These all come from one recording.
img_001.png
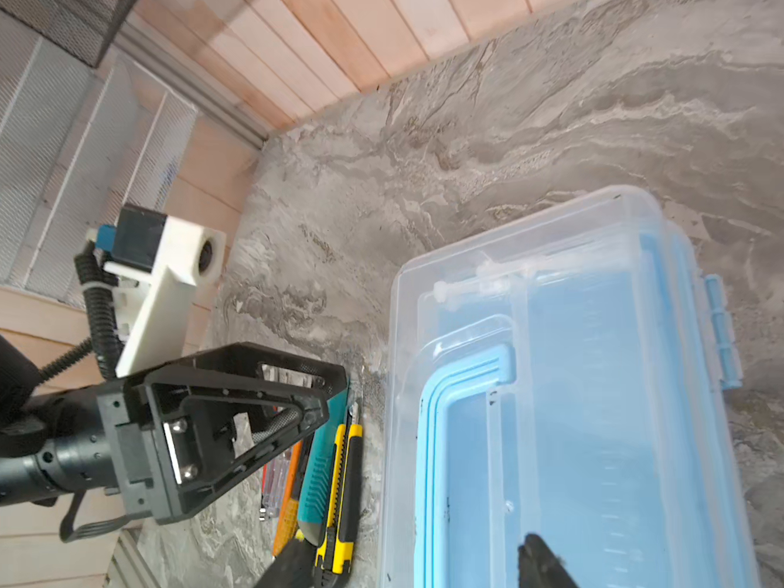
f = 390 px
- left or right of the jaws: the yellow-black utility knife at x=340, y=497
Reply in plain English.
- Pretty sure it's left.
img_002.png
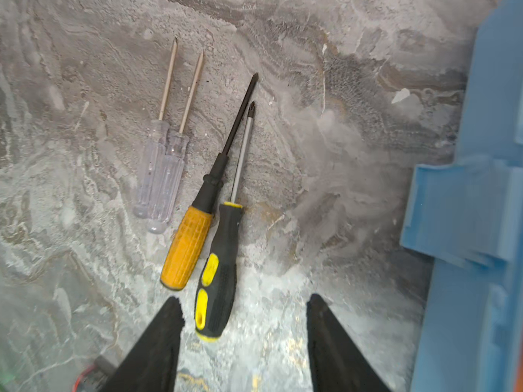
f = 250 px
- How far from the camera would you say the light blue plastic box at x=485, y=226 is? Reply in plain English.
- That's 9.8 cm.
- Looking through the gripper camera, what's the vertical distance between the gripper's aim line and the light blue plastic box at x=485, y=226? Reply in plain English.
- Shift 2.3 cm up to line up.
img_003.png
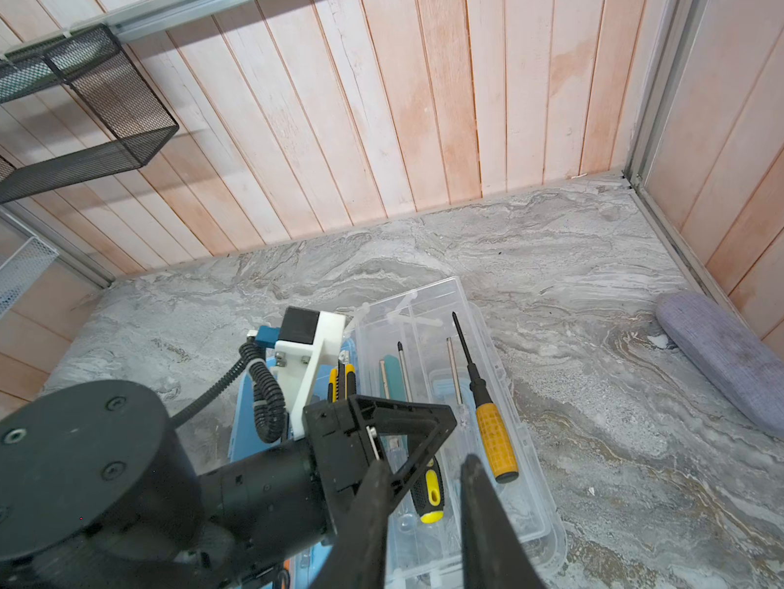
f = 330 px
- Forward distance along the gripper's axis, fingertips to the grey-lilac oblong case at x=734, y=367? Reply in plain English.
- It's 20.3 cm.
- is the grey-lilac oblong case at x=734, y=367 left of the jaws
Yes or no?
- no
